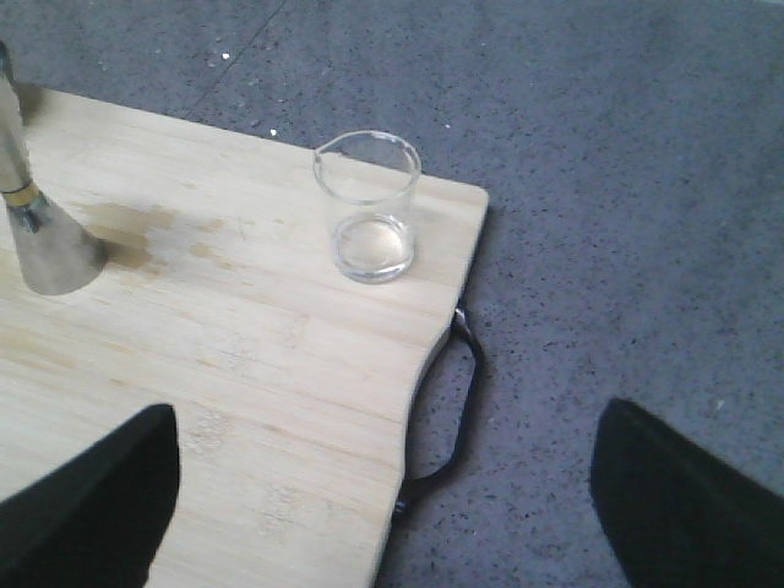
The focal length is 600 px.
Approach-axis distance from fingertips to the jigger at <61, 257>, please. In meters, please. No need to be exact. 0.18 m.
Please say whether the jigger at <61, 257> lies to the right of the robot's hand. No.
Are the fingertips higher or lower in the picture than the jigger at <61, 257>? Lower.
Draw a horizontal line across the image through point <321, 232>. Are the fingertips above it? No.
